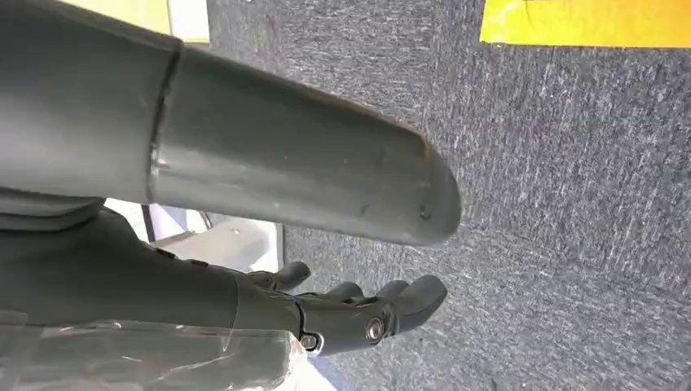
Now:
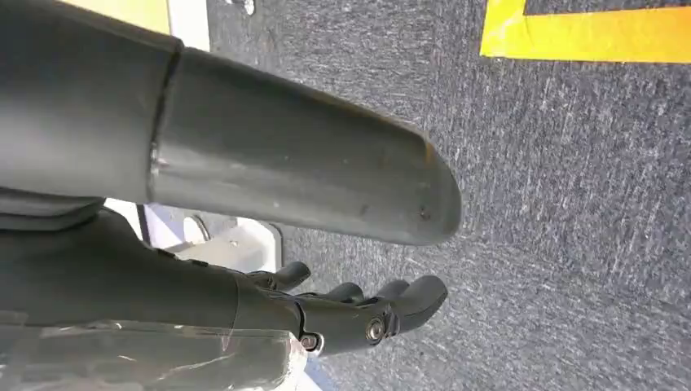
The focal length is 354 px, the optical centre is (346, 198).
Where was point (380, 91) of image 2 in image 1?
[379, 78]
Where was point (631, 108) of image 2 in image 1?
[631, 94]
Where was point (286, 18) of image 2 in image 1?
[285, 5]
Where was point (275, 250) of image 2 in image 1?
[276, 239]
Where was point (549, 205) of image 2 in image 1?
[547, 192]
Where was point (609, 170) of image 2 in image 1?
[607, 157]
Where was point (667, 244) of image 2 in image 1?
[664, 231]
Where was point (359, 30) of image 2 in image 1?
[359, 16]
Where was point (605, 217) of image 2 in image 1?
[602, 204]
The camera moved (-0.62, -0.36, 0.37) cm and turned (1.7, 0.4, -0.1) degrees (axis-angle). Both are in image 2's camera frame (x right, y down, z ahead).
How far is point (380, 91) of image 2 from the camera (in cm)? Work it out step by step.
Same point in image 1: (379, 78)
Lens distortion: small
Corrected for the turn = (379, 78) rotated by (-1.7, -0.4, 0.1) degrees = (376, 90)
Disparity in x = 376 − 380 = -4 px, too small to triangulate
Depth by eye ≈ 78.1 cm
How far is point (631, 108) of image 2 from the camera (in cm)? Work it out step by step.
Same point in image 1: (631, 94)
Lens distortion: small
Corrected for the turn = (631, 94) rotated by (-1.7, -0.4, 0.1) degrees = (625, 106)
Disparity in x = 625 − 631 = -6 px, too small to triangulate
Depth by eye ≈ 46.8 cm
